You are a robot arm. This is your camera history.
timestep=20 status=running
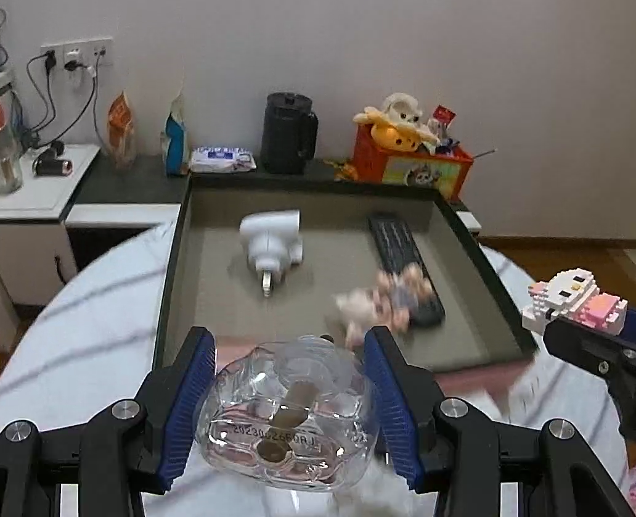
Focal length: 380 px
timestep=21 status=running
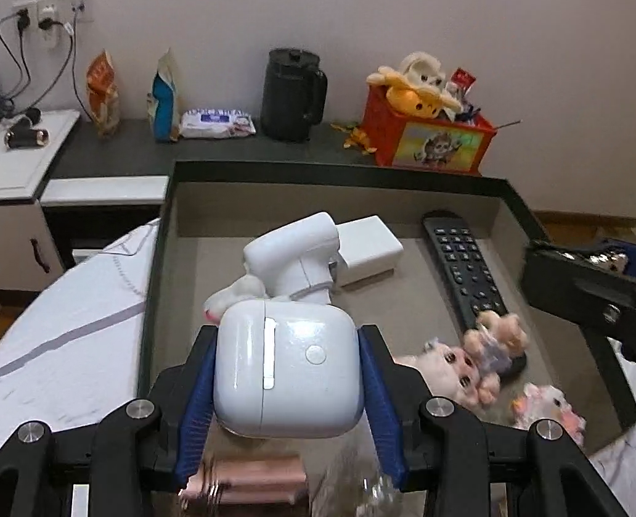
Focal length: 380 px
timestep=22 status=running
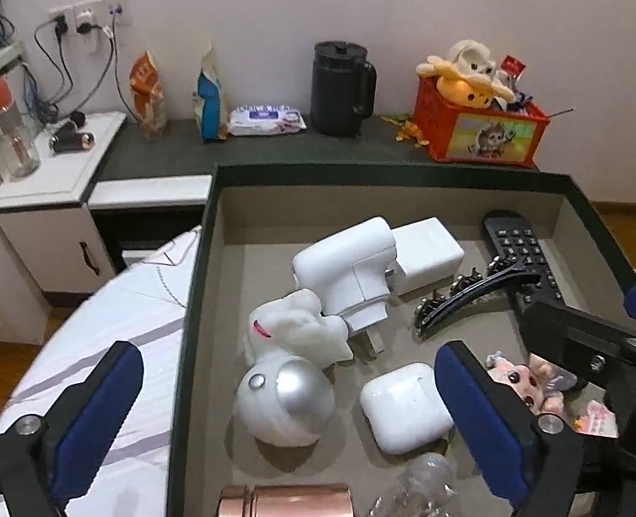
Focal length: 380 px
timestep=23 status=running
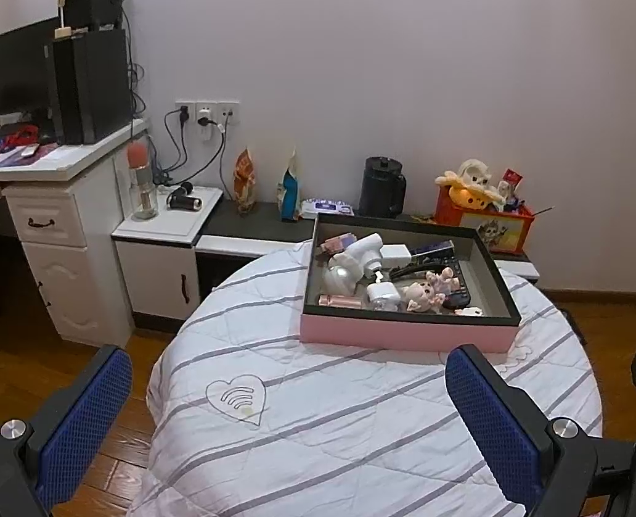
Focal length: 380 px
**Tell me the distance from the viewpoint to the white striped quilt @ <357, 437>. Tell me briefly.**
From where the picture was taken, the white striped quilt @ <357, 437> is about 0.354 m away.

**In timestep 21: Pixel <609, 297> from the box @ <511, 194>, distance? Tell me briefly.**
The distance from pixel <609, 297> to the box @ <511, 194> is 0.244 m.

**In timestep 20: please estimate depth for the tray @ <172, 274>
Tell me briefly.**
The tray @ <172, 274> lies at roughly 0.276 m from the camera.

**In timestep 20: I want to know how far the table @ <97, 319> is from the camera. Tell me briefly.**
The range from the camera to the table @ <97, 319> is 0.280 m.

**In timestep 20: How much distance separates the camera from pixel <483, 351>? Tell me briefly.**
Pixel <483, 351> is at a depth of 0.321 m.

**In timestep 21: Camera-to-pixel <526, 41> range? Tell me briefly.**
Measured from the camera, pixel <526, 41> is 0.976 m away.

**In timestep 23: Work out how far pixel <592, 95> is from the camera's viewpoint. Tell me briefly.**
Looking through the camera, pixel <592, 95> is about 1.150 m away.

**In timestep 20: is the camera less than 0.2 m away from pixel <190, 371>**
Yes.

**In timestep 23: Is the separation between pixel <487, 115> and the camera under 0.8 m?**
No.

